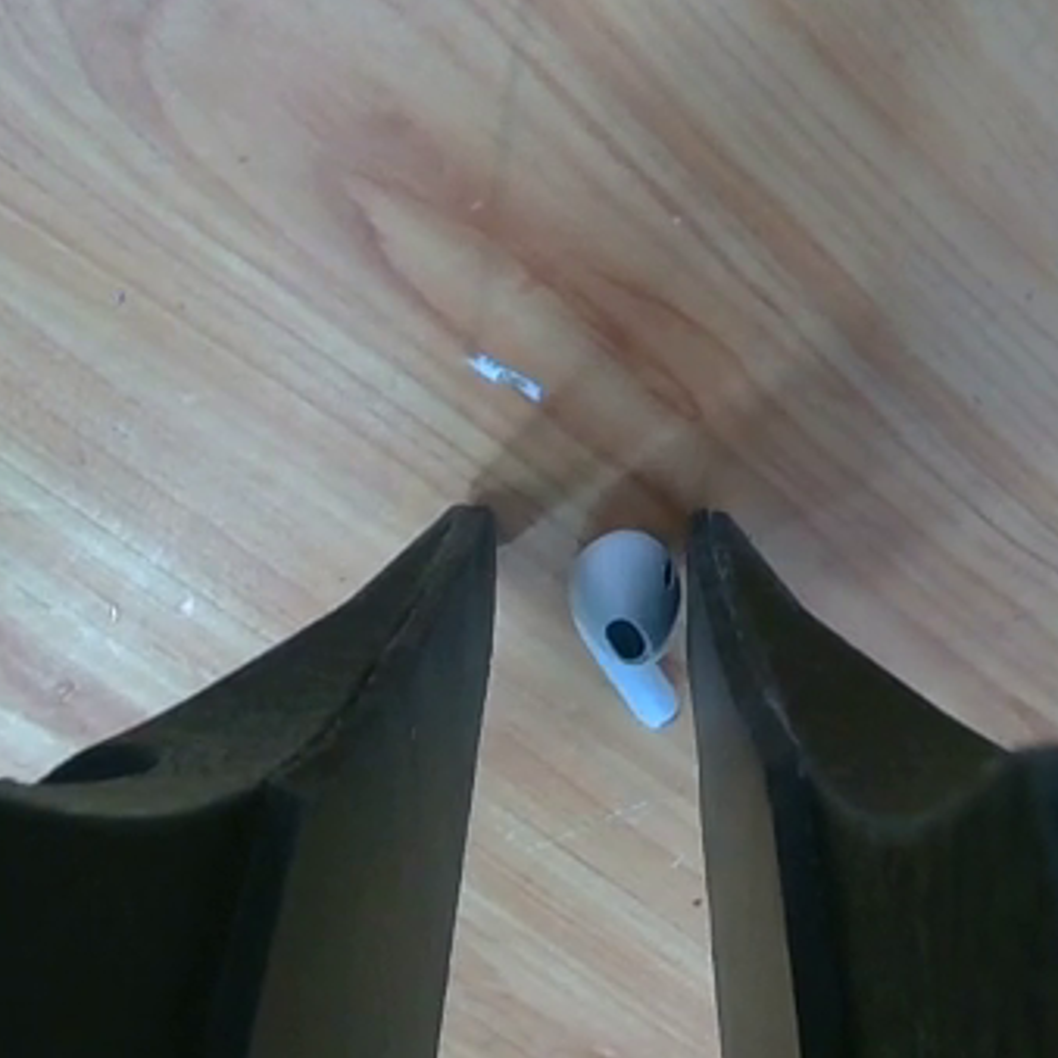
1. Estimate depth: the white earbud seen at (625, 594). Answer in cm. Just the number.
14.7
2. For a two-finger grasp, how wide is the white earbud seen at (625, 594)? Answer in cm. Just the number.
1.2
